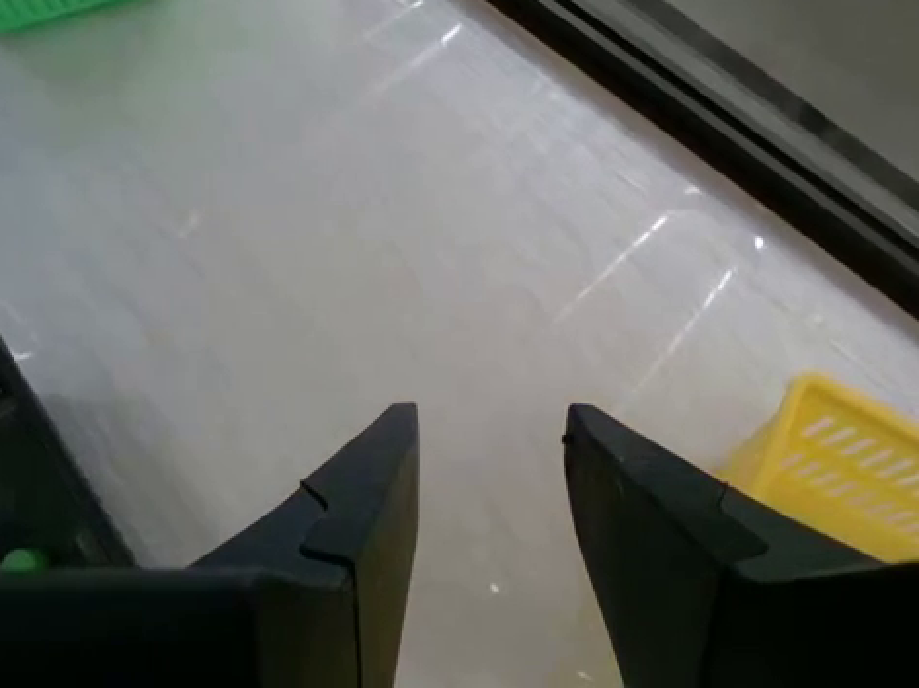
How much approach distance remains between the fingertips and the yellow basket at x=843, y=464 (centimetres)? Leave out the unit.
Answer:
9.5
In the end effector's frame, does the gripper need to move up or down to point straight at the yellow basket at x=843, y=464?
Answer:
down
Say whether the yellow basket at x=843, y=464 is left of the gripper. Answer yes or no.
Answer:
No
